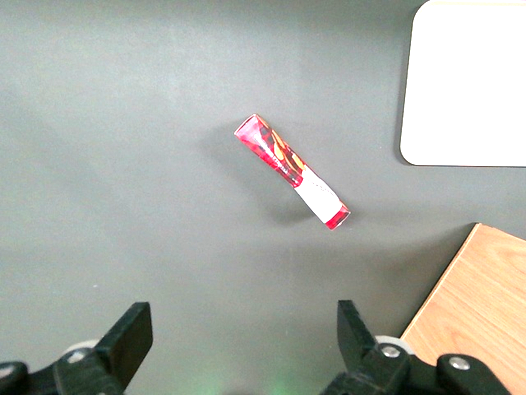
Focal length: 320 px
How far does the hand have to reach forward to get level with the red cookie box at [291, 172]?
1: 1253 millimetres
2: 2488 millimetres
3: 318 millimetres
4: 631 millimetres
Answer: 3: 318 millimetres
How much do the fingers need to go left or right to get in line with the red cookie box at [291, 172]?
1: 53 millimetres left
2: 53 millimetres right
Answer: 2: 53 millimetres right
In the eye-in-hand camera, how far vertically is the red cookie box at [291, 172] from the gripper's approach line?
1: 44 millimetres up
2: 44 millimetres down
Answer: 1: 44 millimetres up
